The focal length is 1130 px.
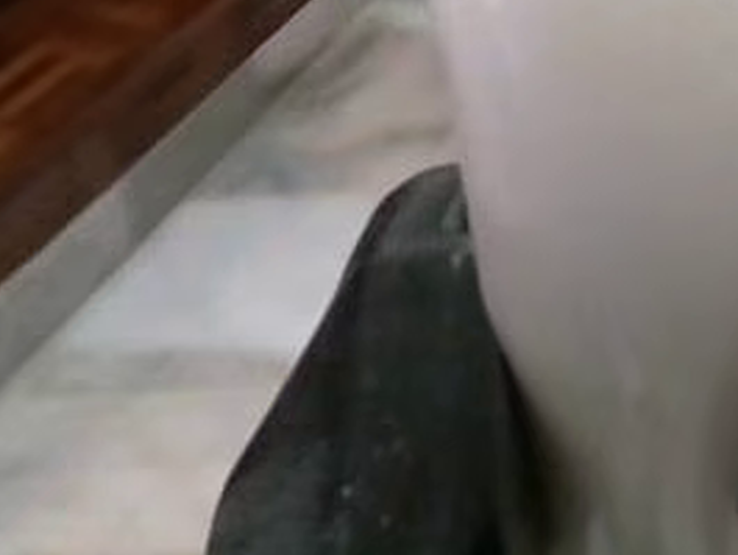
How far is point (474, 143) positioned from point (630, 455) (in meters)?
0.02

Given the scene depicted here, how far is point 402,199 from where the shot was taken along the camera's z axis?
0.08 m

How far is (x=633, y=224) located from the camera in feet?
0.18

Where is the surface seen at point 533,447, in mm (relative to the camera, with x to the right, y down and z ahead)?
(10, 10, 69)

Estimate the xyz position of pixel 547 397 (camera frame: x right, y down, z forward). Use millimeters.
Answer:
(10, 7, 65)

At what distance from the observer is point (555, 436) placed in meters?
0.07

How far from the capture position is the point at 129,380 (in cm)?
114.3

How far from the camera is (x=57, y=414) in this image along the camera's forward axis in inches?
44.03

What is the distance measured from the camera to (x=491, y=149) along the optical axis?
0.194ft

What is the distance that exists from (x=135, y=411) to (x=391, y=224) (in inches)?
41.97

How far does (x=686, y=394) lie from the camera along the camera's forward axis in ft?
0.20

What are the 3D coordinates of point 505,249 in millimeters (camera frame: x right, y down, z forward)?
(8, -2, 62)

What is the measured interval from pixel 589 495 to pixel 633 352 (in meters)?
0.01

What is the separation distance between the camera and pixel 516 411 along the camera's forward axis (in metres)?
0.07

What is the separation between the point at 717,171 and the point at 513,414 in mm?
20

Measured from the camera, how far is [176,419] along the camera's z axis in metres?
1.10
